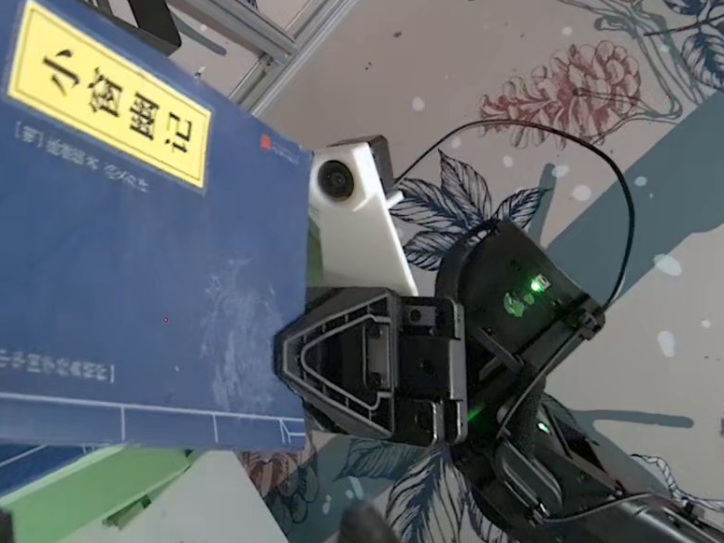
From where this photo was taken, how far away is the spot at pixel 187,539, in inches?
28.5 in
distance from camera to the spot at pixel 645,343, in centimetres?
80.8 cm
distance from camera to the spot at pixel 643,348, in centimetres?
80.9 cm
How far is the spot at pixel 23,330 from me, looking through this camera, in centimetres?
15.1 cm
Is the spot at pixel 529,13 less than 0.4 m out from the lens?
no
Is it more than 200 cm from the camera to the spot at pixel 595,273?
no
